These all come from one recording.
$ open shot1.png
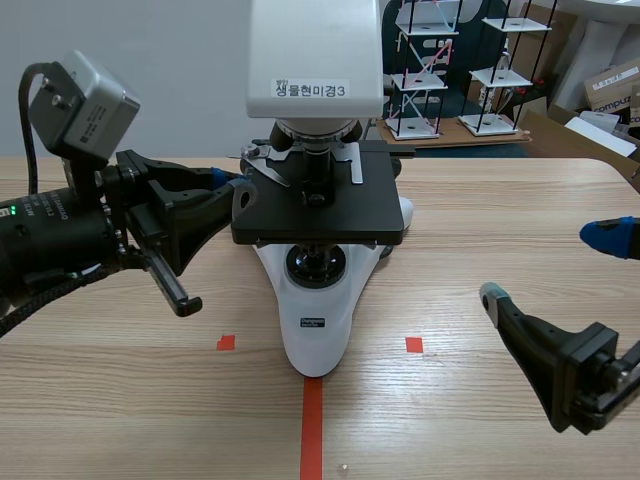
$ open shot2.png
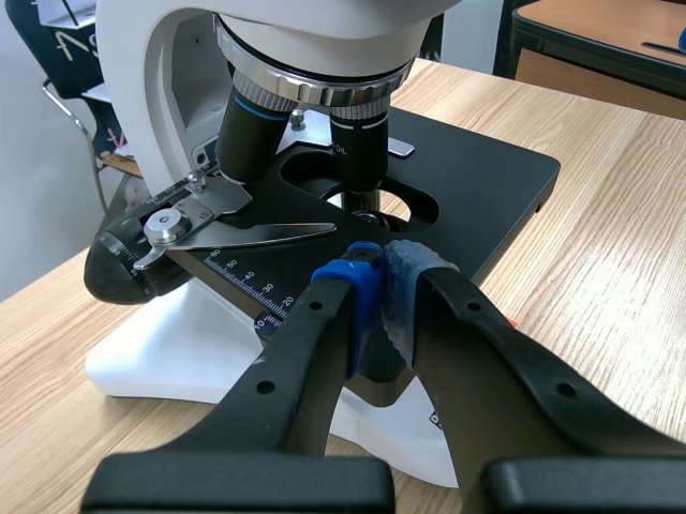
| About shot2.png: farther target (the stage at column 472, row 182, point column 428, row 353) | the stage at column 472, row 182 |
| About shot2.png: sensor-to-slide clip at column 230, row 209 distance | 0.176 m |
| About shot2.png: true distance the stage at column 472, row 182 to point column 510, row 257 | 0.240 m |
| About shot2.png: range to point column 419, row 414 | 0.240 m |
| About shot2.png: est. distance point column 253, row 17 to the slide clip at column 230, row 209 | 0.081 m |
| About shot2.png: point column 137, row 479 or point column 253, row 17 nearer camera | point column 137, row 479 |
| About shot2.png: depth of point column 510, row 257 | 0.397 m |
